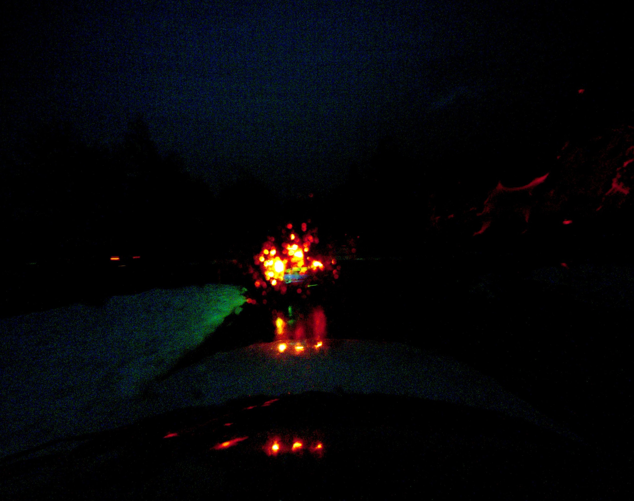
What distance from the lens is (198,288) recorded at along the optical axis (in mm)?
8468

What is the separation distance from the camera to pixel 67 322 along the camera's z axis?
14.5 feet

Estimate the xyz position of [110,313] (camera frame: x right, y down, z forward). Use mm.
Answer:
(-4408, 1339, 4961)

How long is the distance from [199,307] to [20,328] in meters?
2.77

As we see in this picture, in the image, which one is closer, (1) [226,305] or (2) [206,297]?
(1) [226,305]

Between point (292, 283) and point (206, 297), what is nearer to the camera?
point (206, 297)

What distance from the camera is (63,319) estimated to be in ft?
15.0

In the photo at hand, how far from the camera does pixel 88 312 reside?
5.11m

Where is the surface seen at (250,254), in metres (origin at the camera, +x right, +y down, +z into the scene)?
(-13.63, 1.05, 45.58)

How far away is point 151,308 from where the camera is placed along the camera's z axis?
5.34 meters

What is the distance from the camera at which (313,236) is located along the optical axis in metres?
7.80

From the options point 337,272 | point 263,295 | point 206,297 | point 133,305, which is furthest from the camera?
point 337,272

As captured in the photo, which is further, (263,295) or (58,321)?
(263,295)

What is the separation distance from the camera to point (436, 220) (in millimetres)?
40603

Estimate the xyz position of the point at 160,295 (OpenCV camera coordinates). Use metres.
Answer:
(-4.62, 1.32, 6.83)

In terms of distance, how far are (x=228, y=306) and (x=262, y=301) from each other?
1.42 metres

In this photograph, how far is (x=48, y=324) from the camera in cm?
416

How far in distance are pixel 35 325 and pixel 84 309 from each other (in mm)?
1082

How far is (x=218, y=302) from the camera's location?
6.11 metres

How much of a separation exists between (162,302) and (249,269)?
11936mm

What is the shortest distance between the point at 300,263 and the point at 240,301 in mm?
2268

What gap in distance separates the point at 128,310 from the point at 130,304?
62cm

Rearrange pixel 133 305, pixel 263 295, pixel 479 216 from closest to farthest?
pixel 133 305 → pixel 263 295 → pixel 479 216
